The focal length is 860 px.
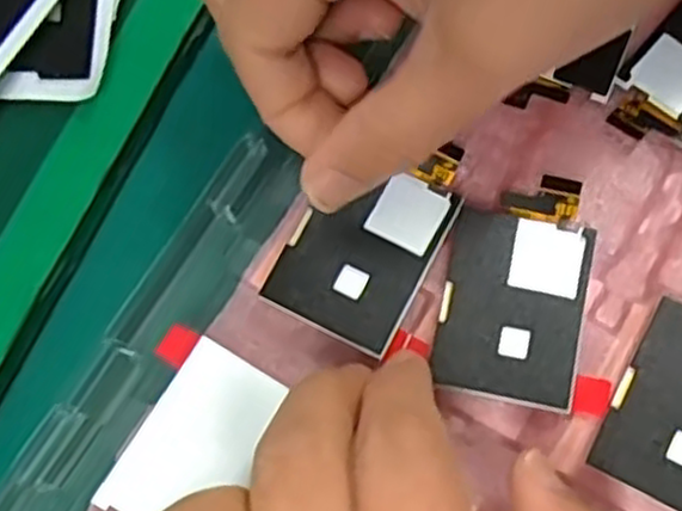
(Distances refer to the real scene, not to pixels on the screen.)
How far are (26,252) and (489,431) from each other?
0.129 metres

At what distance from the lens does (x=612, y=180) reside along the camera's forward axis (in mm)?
223

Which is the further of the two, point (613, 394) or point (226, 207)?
point (226, 207)

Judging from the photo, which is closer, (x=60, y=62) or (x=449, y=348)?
(x=449, y=348)

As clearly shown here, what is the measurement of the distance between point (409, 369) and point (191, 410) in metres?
0.055

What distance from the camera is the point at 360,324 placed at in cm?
21.5

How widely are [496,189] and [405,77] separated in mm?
56

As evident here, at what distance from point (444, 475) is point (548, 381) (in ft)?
0.192

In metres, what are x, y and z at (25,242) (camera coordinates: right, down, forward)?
(-0.083, -0.003, 0.231)

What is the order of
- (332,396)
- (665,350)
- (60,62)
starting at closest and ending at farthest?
(332,396), (665,350), (60,62)

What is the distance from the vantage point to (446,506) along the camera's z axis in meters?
0.154

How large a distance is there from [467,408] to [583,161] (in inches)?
2.83

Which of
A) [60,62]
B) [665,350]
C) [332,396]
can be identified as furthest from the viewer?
[60,62]

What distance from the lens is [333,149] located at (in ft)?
0.675

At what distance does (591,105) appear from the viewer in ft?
0.751

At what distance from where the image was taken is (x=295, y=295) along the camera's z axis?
21.8cm

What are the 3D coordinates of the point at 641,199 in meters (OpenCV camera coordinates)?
(0.079, -0.015, 0.222)

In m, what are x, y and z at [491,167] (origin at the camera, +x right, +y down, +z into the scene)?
(0.041, -0.024, 0.233)

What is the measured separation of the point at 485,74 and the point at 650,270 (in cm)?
7.7

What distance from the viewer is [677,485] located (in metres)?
0.197

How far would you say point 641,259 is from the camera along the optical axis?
0.221m

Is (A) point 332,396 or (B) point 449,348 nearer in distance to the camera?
(A) point 332,396

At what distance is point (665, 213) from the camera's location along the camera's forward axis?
22.5 cm
